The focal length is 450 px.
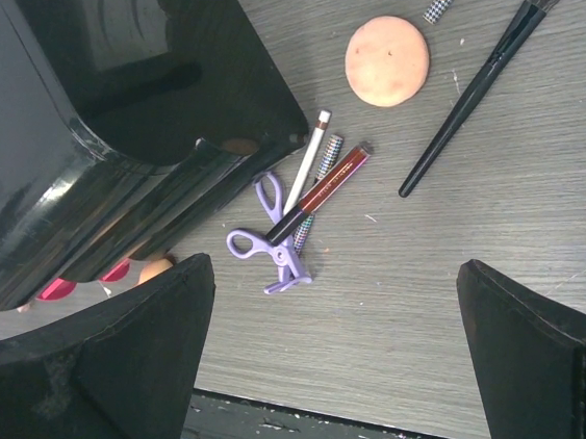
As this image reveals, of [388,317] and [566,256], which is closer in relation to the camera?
[566,256]

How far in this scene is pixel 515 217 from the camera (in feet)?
0.92

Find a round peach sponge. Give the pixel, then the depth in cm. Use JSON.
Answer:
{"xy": [385, 61], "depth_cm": 29.4}

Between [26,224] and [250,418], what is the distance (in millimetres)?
300

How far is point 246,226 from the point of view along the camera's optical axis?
402 millimetres

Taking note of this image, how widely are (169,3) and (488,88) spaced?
202mm

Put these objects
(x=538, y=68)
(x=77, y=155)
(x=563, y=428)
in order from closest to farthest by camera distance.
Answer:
(x=563, y=428)
(x=77, y=155)
(x=538, y=68)

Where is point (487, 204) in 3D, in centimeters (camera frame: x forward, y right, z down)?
(28.9, 13.1, -1.0)

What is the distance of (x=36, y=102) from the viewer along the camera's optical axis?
0.673ft

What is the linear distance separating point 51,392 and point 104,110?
6.35 inches

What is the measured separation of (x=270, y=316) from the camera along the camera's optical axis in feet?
1.34

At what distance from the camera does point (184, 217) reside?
358 mm

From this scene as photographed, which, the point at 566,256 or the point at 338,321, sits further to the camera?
the point at 338,321

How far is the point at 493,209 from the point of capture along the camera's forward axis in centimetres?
28.7

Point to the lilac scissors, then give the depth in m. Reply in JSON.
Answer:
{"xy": [280, 261], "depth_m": 0.365}

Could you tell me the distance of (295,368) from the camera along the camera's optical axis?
0.41 metres

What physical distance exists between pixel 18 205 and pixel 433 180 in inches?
9.54

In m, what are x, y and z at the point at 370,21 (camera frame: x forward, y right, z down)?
(0.298, 0.052, -0.134)

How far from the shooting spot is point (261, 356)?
1.390 ft
